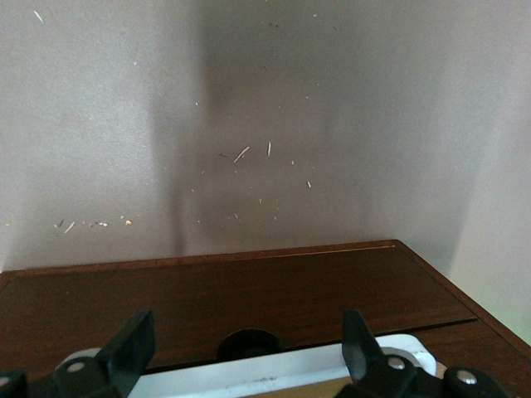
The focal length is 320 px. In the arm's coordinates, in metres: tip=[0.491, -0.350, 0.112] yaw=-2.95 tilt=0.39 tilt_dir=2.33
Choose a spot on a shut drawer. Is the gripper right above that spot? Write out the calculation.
Shut drawer: pixel (241, 291)
Spot straight below the gripper: (247, 324)
Gap right in the image ≈ 0.005 m
Gap up in the image ≈ -0.038 m, after correcting for the viewing angle (in raw pixels, the point is above the landing spot)
Image right, in the arm's axes = (cos(yaw), sin(yaw)) = (cos(-2.95), sin(-2.95)) = (-0.982, -0.190)
Image up, in the arm's axes = (-sin(yaw), cos(yaw)) = (0.190, -0.982)
Move = gap right × image right + gap up × image up = 0.005 × (-0.982, -0.190) + (-0.038) × (0.190, -0.982) = (-0.012, 0.036) m
Goal = tip + move = (0.491, -0.350) + (-0.012, 0.036) = (0.479, -0.314) m
Distance to move = √((-0.012)² + 0.036²) = 0.038 m
Lined up (within 0.02 m)? 0.038 ≥ 0.02, so no
